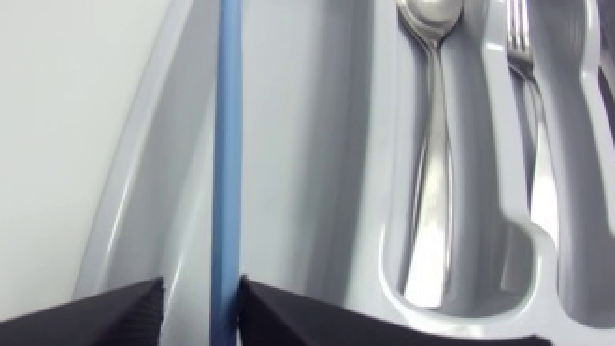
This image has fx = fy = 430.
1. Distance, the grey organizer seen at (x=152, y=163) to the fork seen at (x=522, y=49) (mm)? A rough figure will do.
216
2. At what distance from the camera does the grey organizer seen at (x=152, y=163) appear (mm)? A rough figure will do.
143
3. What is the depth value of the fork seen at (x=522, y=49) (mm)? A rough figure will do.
226
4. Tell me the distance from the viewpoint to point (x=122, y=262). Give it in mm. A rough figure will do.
128
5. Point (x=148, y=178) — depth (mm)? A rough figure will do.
142
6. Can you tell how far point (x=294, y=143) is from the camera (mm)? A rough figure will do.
194
